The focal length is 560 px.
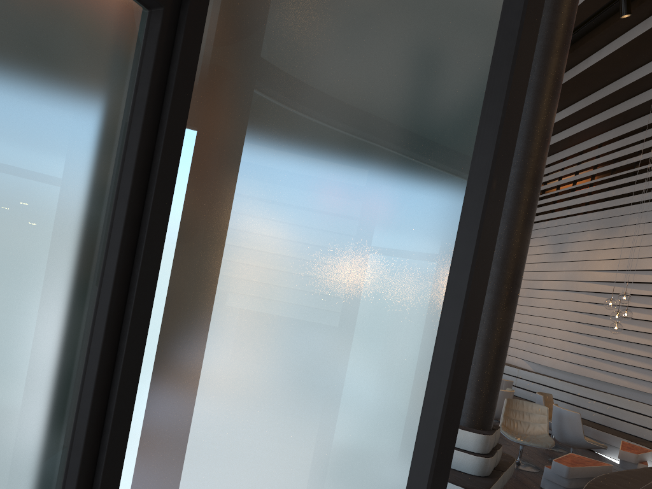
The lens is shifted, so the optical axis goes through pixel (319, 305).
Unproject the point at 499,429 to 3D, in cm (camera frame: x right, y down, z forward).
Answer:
(172, 119, 536)

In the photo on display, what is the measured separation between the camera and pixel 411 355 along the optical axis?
0.66 m

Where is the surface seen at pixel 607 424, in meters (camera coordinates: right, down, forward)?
(4.68, 1.94, 9.13)

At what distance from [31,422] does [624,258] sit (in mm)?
9676

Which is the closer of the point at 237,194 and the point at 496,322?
the point at 237,194

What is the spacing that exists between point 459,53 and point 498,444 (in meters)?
5.32

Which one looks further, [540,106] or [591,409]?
[591,409]

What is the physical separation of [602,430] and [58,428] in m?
9.41

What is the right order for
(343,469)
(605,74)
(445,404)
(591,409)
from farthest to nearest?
1. (591,409)
2. (605,74)
3. (343,469)
4. (445,404)

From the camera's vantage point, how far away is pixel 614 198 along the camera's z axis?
31.4ft

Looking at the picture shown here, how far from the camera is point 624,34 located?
7723 millimetres

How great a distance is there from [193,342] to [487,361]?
4576 mm

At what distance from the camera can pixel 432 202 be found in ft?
2.17

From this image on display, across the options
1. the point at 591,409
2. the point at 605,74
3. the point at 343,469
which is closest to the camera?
the point at 343,469

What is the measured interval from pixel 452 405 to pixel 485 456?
4.63m

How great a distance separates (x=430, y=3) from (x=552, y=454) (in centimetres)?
844

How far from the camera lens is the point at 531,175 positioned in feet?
16.5

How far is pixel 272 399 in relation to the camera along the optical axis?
2.52ft

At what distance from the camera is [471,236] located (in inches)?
23.4

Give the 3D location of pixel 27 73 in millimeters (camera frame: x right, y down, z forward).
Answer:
(-317, -252, 611)

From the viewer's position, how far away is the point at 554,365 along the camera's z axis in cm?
1025

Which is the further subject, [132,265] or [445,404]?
[132,265]

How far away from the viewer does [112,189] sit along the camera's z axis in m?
0.75
